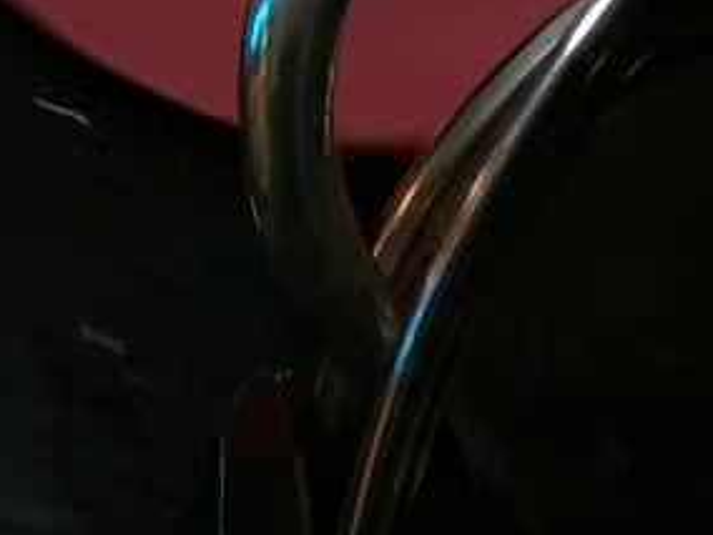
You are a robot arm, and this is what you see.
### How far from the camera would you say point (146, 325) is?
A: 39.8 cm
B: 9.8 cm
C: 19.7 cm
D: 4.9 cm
C

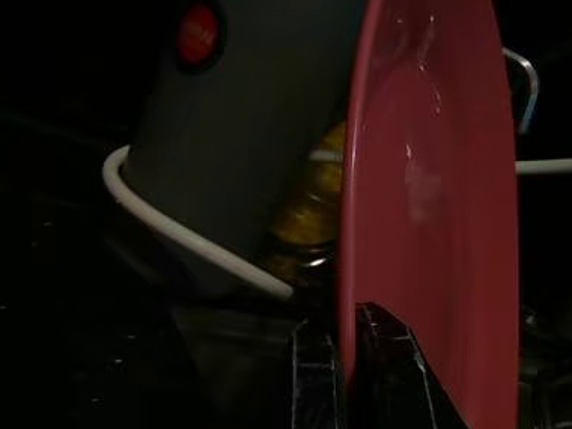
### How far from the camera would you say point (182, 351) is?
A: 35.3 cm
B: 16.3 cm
A

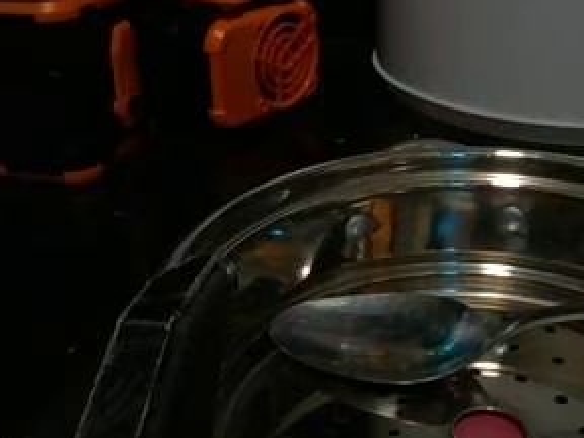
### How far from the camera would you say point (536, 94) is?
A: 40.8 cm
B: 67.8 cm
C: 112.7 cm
A

